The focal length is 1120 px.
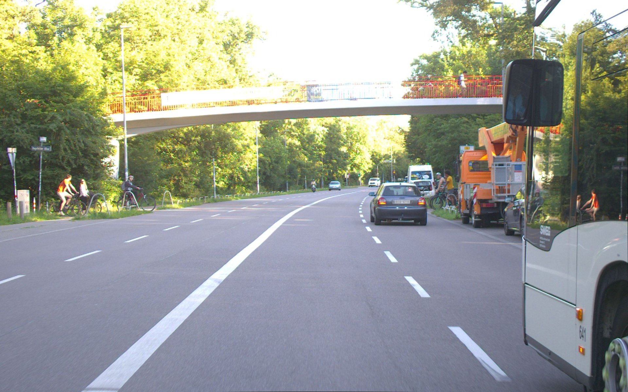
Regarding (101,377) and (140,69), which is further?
(140,69)

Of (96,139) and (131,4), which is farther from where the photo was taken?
(131,4)

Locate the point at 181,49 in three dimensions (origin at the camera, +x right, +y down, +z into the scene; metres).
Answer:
(-8.79, -9.51, 75.36)

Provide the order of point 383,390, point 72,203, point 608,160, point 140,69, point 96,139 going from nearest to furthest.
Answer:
1. point 608,160
2. point 383,390
3. point 72,203
4. point 96,139
5. point 140,69

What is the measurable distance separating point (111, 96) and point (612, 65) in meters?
56.2

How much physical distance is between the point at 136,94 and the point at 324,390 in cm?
6664

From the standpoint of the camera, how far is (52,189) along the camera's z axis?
190 ft

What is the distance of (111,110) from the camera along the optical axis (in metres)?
58.9

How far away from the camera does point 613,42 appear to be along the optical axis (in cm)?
618

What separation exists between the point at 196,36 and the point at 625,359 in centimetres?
7566

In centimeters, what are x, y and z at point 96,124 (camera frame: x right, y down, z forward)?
(-1098, -339, 5701)

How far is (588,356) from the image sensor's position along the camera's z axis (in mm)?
6604

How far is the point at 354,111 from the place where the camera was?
6558cm

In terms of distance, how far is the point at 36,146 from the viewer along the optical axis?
187 ft

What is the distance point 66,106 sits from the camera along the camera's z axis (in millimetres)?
57221

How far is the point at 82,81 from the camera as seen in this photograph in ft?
192

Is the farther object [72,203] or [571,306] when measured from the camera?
[72,203]

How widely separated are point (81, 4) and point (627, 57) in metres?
77.1

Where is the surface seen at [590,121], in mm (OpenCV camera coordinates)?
(1772, -449, 7137)

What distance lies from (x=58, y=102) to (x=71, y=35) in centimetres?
2102

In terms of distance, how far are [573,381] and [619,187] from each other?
2.22m

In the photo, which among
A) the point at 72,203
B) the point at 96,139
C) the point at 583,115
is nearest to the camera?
the point at 583,115

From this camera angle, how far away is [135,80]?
7154 centimetres
